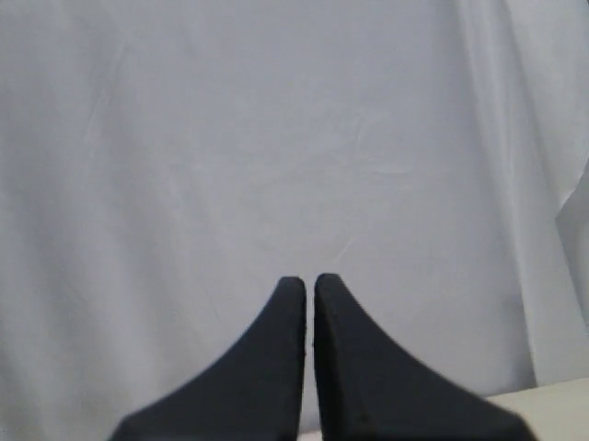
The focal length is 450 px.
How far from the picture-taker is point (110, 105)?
0.691 meters

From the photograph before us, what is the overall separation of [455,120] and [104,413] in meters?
0.714

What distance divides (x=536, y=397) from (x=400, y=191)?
1.148ft

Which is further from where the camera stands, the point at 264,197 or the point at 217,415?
the point at 264,197

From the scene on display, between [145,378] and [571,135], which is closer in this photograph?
[571,135]

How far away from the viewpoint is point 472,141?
0.689m

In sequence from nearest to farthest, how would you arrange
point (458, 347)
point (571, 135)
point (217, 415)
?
point (217, 415) < point (571, 135) < point (458, 347)

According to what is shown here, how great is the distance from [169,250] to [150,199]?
0.276 feet

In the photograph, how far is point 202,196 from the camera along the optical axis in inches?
27.75

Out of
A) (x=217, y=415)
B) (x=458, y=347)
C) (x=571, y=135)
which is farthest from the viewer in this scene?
(x=458, y=347)

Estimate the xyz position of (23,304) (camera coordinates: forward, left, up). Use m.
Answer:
(0.718, 0.423, -0.161)

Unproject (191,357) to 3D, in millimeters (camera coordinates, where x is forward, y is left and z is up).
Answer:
(725, 161, -248)

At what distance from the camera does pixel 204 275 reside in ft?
2.343

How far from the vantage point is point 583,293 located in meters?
0.671

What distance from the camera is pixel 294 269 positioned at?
713 mm

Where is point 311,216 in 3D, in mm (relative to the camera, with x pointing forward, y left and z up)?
(707, -29, -22)

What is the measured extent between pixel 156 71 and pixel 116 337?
420 millimetres

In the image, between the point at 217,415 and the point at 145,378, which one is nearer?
the point at 217,415

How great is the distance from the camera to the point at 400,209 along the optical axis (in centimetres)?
70.1

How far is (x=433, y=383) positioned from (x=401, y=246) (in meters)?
0.657

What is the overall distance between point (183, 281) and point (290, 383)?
0.677 metres

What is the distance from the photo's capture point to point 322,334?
3.79 inches

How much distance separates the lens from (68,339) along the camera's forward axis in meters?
0.721
